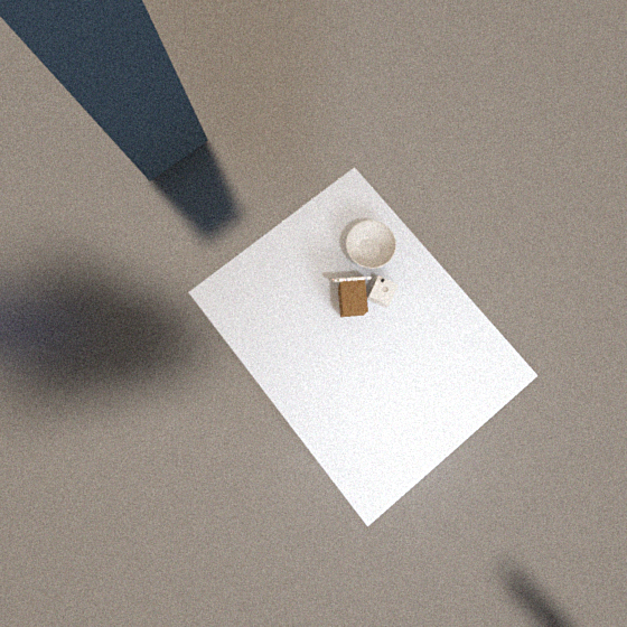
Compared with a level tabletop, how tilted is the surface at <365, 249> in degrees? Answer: 1 deg
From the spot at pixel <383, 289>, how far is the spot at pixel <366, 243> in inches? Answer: 7.0 inches
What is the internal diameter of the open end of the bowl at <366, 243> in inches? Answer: 6.2 inches
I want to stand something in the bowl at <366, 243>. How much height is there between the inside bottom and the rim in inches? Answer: 1.9 inches
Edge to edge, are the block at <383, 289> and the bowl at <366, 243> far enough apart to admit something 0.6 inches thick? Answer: Yep
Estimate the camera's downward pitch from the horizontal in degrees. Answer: 82 deg
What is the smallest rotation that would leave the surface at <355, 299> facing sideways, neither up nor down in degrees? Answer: 90 deg
